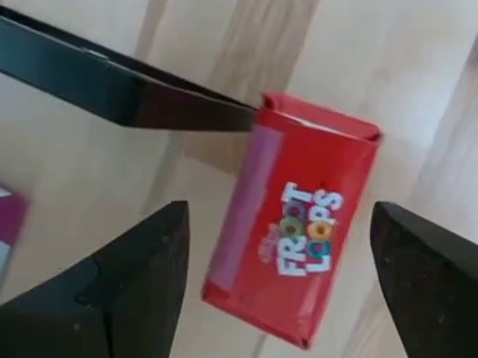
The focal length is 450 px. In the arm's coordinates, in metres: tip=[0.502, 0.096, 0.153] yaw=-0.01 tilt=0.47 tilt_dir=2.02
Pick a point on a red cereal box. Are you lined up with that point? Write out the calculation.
Red cereal box: at (294, 226)
Spot straight below the gripper: (295, 210)
Gap right in the image ≈ -0.001 m
Gap up in the image ≈ -0.005 m
Image right, in the arm's axes = (cos(yaw), sin(yaw)) = (cos(-0.01), sin(-0.01)) = (1.000, -0.010)
Image up, in the arm's axes = (-sin(yaw), cos(yaw)) = (0.010, 1.000)
Move = gap right · image right + gap up · image up = -0.001 · (1.000, -0.010) + (-0.005) · (0.010, 1.000) = (-0.001, -0.005) m
New position = tip + move = (0.502, 0.096) + (-0.001, -0.005) = (0.501, 0.091) m
Length of the move = √((-0.001)² + (-0.005)²) = 0.005 m
Lined up (within 0.02 m)? 0.005 < 0.02, so yes
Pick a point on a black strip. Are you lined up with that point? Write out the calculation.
Black strip: at (4, 48)
Spot straight below the gripper: (295, 210)
Gap right in the image ≈ -0.061 m
Gap up in the image ≈ 0.040 m
Image right, in the arm's axes = (cos(yaw), sin(yaw)) = (cos(-0.01), sin(-0.01)) = (1.000, -0.010)
Image up, in the arm's axes = (-sin(yaw), cos(yaw)) = (0.010, 1.000)
Move = gap right · image right + gap up · image up = -0.061 · (1.000, -0.010) + 0.040 · (0.010, 1.000) = (-0.061, 0.041) m
New position = tip + move = (0.502, 0.096) + (-0.061, 0.041) = (0.441, 0.137) m
Length of the move = √((-0.061)² + 0.041²) = 0.073 m
Lined up (within 0.02 m)? 0.073 ≥ 0.02, so no
